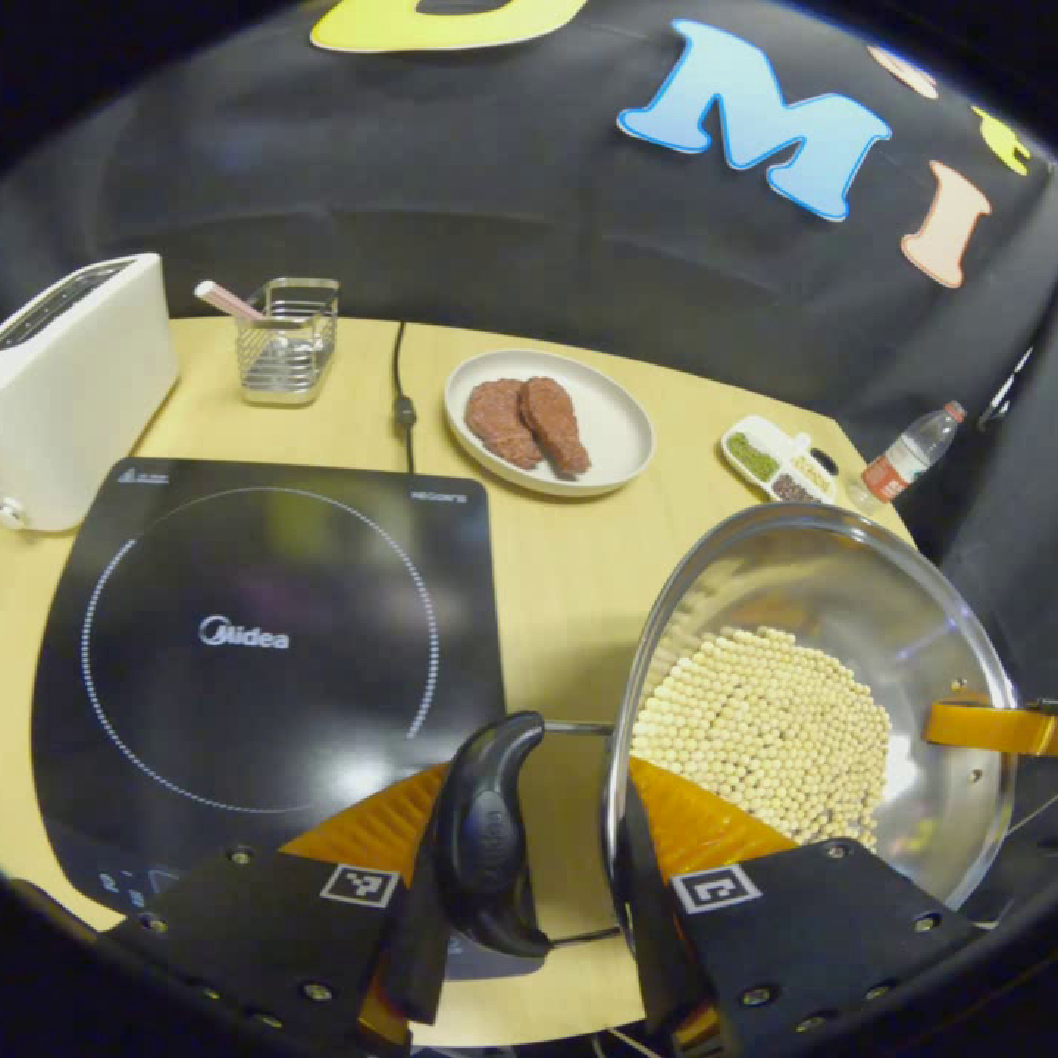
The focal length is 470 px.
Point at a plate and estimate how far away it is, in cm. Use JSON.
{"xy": [612, 420], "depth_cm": 49.7}
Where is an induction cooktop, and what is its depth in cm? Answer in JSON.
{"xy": [266, 673], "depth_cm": 20.7}
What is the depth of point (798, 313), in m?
0.582
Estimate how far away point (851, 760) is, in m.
0.185
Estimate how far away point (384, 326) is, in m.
0.509
